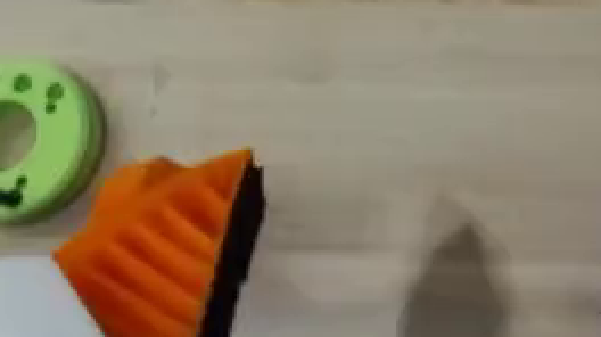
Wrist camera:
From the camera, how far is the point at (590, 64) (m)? 0.410 m
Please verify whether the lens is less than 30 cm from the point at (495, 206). no
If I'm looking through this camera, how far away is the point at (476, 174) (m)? 0.414 m
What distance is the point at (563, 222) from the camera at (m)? 0.399 m
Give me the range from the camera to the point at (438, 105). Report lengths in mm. 426 mm
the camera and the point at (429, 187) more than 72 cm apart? no
